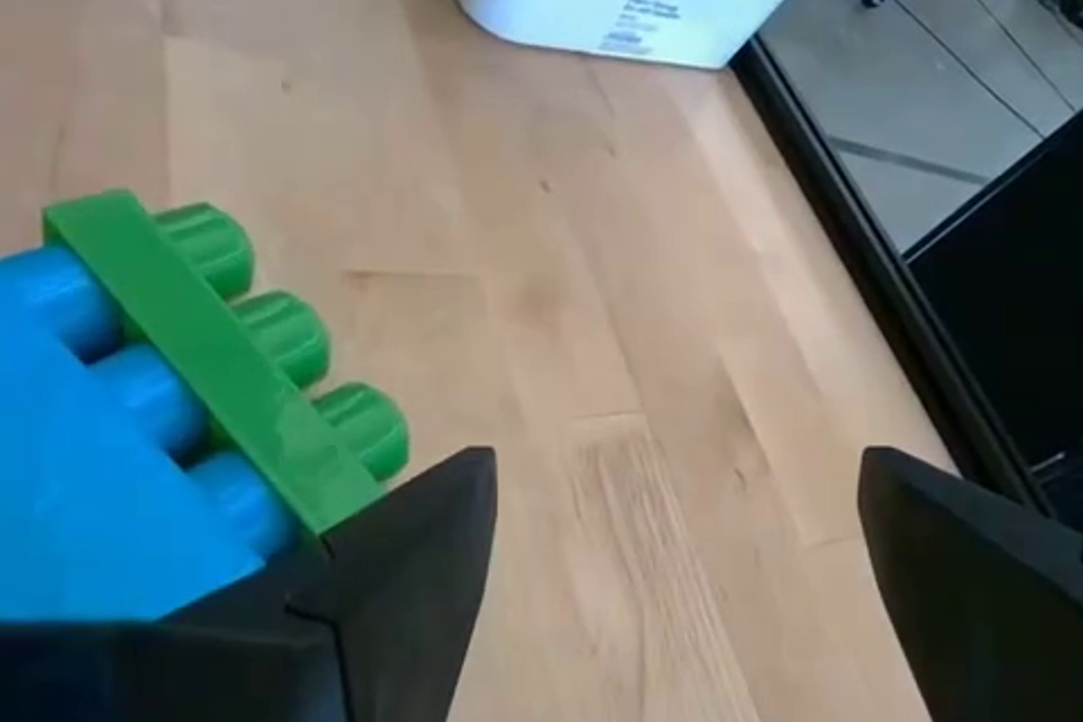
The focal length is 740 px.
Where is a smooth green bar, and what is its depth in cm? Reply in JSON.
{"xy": [273, 423], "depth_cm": 15.9}
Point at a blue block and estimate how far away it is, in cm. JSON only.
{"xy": [52, 518], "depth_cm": 13.0}
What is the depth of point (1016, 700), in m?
0.07
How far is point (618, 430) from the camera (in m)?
0.25
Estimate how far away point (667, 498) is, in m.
0.24
